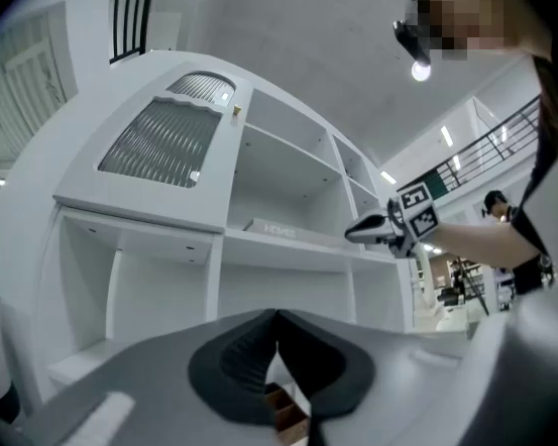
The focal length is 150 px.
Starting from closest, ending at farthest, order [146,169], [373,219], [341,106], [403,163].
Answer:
[146,169] → [373,219] → [341,106] → [403,163]

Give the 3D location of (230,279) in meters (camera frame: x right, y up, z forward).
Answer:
(-0.155, -0.179, 0.452)

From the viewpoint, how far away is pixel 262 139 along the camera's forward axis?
431 millimetres

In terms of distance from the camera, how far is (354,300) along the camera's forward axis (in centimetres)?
69.4

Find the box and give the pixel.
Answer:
(285,410)

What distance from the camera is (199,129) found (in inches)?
11.19

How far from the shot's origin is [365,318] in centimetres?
61.2

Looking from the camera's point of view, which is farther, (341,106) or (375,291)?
(341,106)

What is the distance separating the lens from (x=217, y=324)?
0.240 ft

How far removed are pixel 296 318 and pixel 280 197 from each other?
0.607m

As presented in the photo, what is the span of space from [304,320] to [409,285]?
153.7cm

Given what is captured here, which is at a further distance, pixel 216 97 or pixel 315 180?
pixel 315 180

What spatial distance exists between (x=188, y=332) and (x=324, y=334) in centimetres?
7.1

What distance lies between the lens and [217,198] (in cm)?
23.9

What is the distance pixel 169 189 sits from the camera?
201 mm

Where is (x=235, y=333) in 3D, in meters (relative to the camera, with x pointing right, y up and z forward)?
(-0.022, -0.056, 0.064)

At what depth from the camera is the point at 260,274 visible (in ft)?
1.671

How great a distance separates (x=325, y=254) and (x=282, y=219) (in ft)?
0.981
